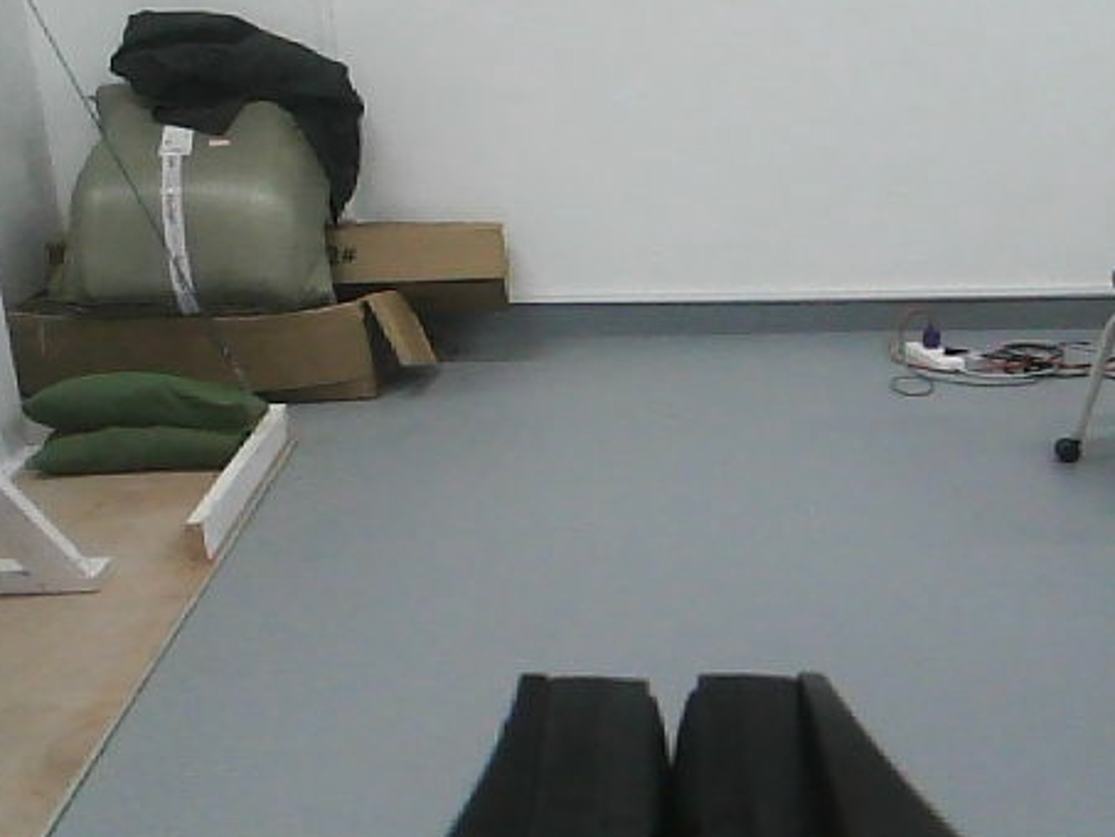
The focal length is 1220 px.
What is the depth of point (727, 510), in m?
2.436
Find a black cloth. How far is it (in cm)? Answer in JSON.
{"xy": [198, 62], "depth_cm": 301.2}
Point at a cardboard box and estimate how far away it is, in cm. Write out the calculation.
Location: (439, 264)
Edge pixels: (418, 222), (418, 308)
Span in the image = 308 - 222 = 86 px
Physical span ~ 22.9 cm
Distance from the camera = focal length * physical span / span in the image = 1220 * 22.9 / 86 = 324.9 cm
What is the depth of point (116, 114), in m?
3.086
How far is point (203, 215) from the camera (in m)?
2.889
